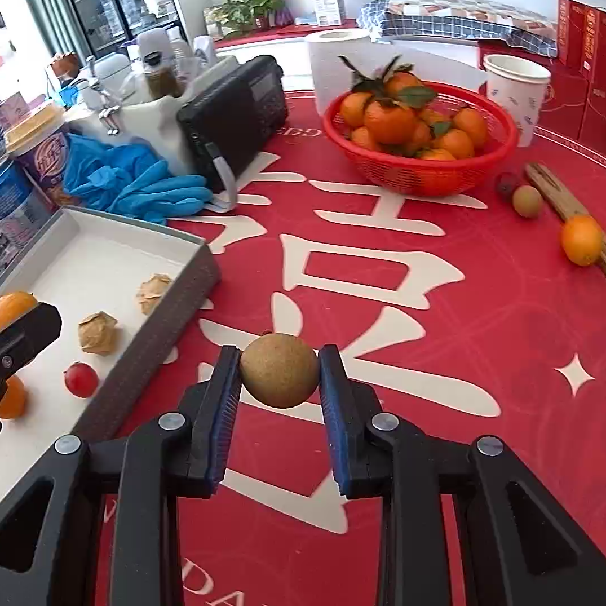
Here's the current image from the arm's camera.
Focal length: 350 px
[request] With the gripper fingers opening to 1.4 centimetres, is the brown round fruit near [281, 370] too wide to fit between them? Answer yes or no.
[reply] yes
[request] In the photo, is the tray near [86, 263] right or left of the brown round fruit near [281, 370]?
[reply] left
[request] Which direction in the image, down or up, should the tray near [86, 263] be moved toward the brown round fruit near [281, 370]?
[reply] down
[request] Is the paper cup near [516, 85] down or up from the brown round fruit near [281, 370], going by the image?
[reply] up
